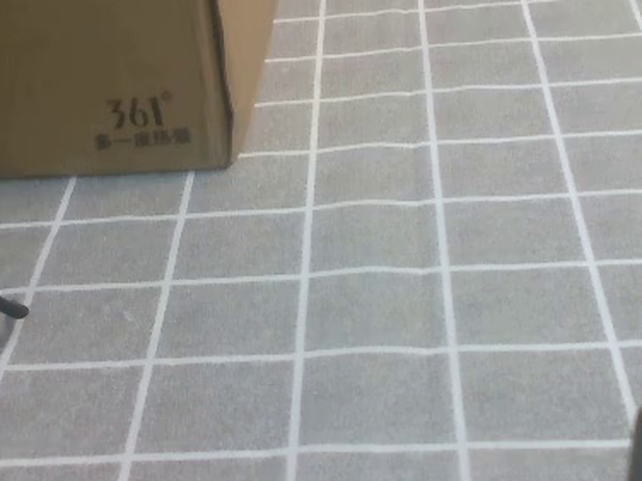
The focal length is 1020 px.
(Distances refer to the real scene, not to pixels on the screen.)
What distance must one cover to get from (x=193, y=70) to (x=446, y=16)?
16.7 cm

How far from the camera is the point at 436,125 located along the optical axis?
421mm

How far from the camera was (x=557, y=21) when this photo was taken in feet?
1.582

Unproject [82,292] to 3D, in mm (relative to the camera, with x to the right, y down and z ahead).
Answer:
(-83, 18, 356)

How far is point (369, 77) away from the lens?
456 mm

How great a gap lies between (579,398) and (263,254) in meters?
0.123

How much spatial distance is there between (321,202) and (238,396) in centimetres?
10.1

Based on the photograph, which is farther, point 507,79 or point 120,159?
point 507,79

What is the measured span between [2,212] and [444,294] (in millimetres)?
177

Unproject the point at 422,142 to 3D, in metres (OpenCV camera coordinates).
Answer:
(0.041, -0.039, 0.413)

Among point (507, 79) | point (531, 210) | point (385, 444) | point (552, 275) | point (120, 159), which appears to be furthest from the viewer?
point (507, 79)

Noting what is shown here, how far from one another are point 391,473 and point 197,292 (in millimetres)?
104

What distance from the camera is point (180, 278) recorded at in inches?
14.03

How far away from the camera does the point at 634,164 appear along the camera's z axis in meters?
0.388

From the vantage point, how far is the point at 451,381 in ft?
1.009

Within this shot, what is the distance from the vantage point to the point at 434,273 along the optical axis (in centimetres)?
34.7

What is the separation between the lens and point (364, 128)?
42.4 centimetres

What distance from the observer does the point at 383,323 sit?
330 millimetres

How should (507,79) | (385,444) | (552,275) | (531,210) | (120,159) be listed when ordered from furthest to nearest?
(507,79), (120,159), (531,210), (552,275), (385,444)

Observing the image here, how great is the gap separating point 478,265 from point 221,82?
0.385 feet

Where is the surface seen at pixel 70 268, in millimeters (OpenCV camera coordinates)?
(-90, 10, 367)

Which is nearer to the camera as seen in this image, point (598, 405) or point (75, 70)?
point (598, 405)

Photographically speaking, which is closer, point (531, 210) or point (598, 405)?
point (598, 405)
